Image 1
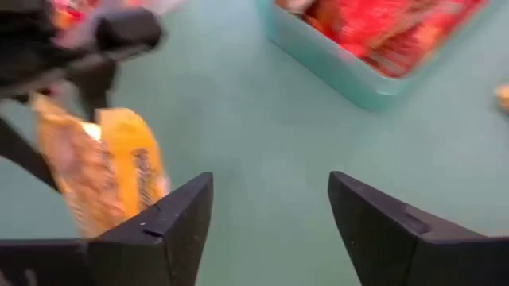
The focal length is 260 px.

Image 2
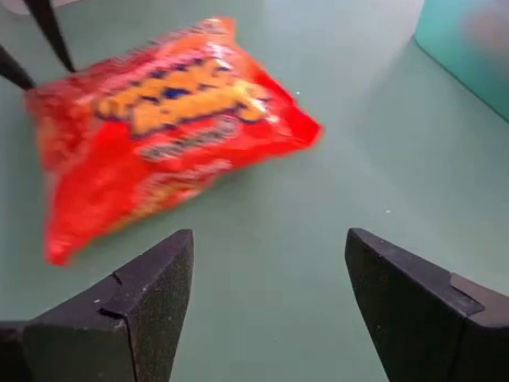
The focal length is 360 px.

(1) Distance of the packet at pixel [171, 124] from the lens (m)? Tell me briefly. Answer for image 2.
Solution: Estimated at 0.166 m.
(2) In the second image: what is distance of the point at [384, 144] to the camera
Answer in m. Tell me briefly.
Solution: Looks like 0.230 m.
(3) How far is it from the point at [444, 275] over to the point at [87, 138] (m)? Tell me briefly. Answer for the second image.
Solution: Close to 0.155 m.
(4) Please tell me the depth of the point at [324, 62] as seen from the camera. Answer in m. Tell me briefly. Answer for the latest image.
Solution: Roughly 0.263 m.
